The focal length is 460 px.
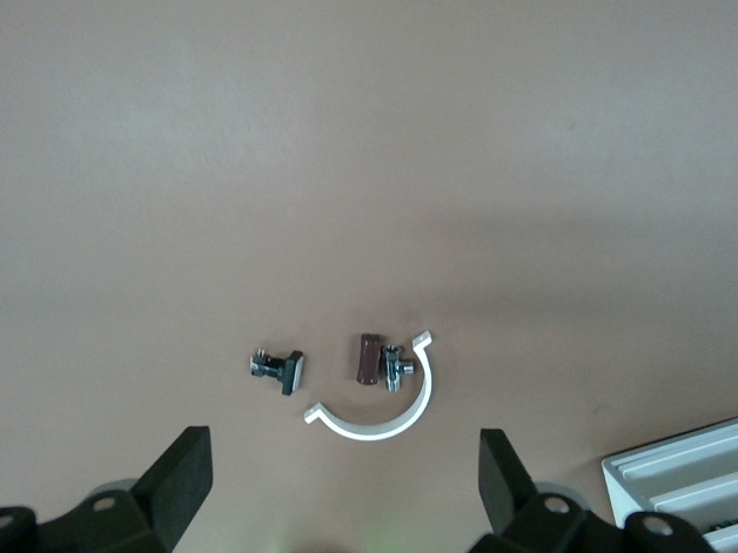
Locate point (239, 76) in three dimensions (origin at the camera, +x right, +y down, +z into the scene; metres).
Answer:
(-0.147, -0.226, 0.517)

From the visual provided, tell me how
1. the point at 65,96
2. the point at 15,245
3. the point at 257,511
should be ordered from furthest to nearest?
1. the point at 257,511
2. the point at 15,245
3. the point at 65,96

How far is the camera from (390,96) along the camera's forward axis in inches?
20.70

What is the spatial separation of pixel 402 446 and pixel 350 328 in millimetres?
189

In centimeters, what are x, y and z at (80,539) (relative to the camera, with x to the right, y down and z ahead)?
(-6.2, 5.7, 9.7)

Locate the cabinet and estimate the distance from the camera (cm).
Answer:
(689,477), 61.0 cm

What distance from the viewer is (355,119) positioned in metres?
0.53

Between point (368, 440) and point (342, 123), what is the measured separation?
1.369 feet

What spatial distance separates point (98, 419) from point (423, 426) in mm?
439

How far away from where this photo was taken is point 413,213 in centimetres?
55.7

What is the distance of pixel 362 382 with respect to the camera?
0.58 m

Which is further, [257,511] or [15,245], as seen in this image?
[257,511]

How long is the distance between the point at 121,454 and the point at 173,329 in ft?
0.66

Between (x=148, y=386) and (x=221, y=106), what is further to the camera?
(x=148, y=386)

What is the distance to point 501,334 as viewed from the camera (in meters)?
0.60

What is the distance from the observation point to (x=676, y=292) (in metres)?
0.59

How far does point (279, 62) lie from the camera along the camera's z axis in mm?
514

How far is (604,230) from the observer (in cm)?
56.9
